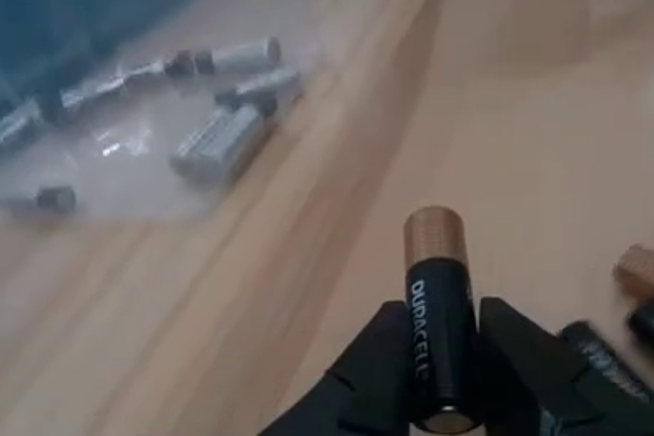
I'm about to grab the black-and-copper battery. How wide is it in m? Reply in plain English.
The black-and-copper battery is roughly 0.011 m across.

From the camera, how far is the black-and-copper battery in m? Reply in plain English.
The black-and-copper battery appears at a camera distance of 0.108 m.

